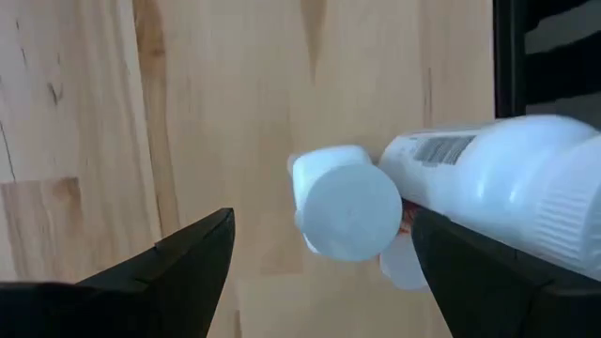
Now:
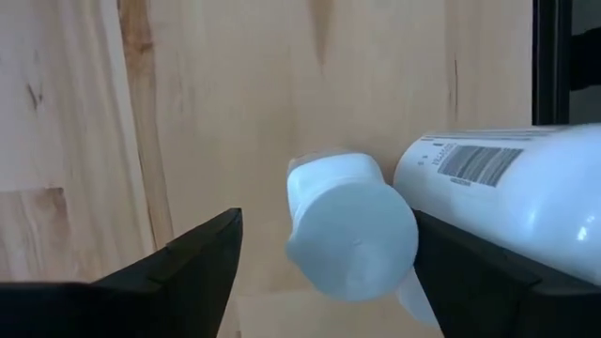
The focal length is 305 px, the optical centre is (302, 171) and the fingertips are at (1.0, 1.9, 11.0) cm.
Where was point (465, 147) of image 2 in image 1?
[433, 139]
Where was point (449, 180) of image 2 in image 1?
[421, 165]
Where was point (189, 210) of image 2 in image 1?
[195, 202]
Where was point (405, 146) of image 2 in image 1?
[387, 141]
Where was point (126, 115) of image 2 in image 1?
[138, 113]
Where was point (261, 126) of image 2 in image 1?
[261, 126]
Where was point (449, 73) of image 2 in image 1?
[424, 77]
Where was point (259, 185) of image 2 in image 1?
[260, 180]
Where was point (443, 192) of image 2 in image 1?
[418, 174]
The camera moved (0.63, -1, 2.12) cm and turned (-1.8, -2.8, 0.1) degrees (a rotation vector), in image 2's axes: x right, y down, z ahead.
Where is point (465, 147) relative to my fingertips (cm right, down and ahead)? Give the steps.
In image 1: (433, 139)
Lens distortion: small
With the camera's turn undone = (433, 139) rotated by (1.8, 2.8, -0.1) degrees = (452, 128)
Disparity in y = 128 - 147 = -19 px
Pixels from centre = 128 - 171 = -43 px
Depth = (focal length × move down - pixels from centre × move ahead) / disparity = (305 × (-1) - (-43) × 2.12) / (-19) = (-305 - (-91.16)) / (-19) = -213.84 / (-19) = 11.3 cm
Right of the camera = (x - centre x) × depth / focal length = (465 - 302) × 11.3 / 305 = 6.0 cm
Down from the camera = (y - centre y) × depth / focal length = (147 - 171) × 11.3 / 305 = -0.9 cm
Offset = (right, down, depth) - fingertips = (6.0, -0.9, 11.3) - (1.0, 1.9, 11.0) = (5.0, -2.8, 0.3) cm
Would closing now pinch that exact spot? no
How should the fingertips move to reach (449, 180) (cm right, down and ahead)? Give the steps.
In image 1: (421, 165)
Lens distortion: small
With the camera's turn undone = (421, 165) rotated by (1.8, 2.8, -0.1) degrees = (439, 155)
Disparity in y = 155 - 180 = -25 px
Pixels from centre = 155 - 171 = -16 px
Depth = (focal length × move down - pixels from centre × move ahead) / disparity = (305 × (-1) - (-16) × 2.12) / (-25) = (-305 - (-33.92)) / (-25) = -271.08 / (-25) = 10.8 cm
Right of the camera = (x - centre x) × depth / focal length = (449 - 302) × 10.8 / 305 = 5.2 cm
Down from the camera = (y - centre y) × depth / focal length = (180 - 171) × 10.8 / 305 = 0.3 cm
Offset = (right, down, depth) - fingertips = (5.2, 0.3, 10.8) - (1.0, 1.9, 11.0) = (4.2, -1.6, -0.2) cm
Would closing now pinch that exact spot? maybe
